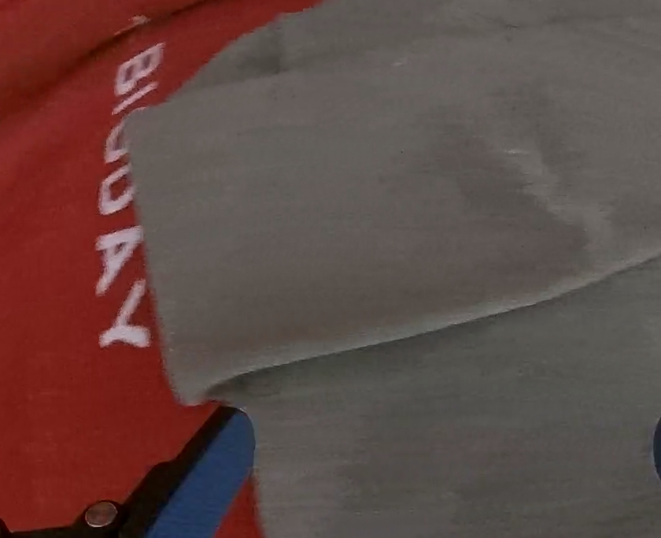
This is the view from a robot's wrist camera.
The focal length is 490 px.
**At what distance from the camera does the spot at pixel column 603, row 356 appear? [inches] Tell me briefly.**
The camera sees the spot at pixel column 603, row 356 at a depth of 6.5in.

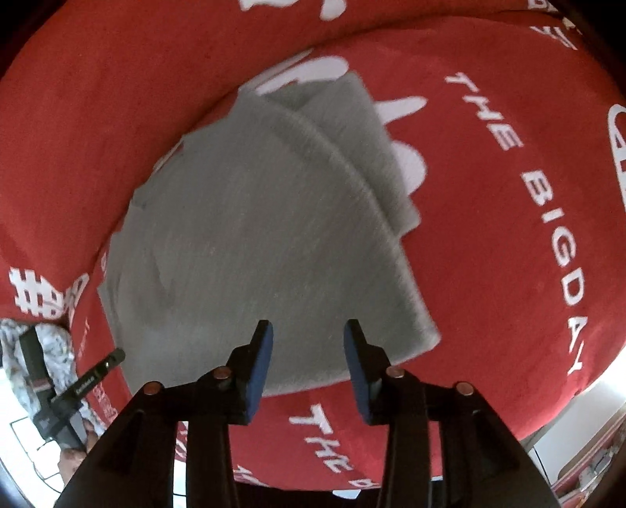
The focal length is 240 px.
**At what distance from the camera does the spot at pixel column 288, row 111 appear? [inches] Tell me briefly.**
The camera sees the spot at pixel column 288, row 111 at a depth of 6.8in.

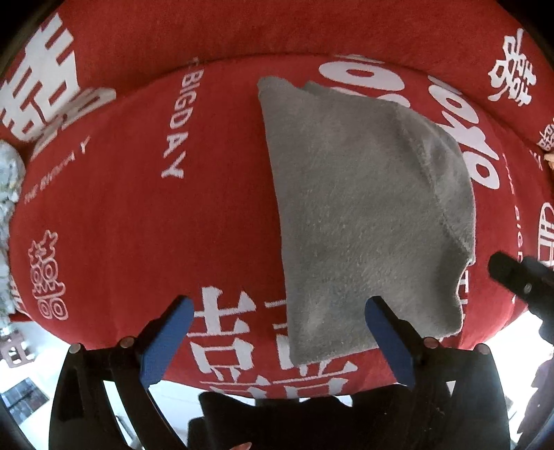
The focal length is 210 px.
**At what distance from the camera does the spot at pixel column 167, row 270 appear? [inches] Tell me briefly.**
The camera sees the spot at pixel column 167, row 270 at a depth of 8.0in.

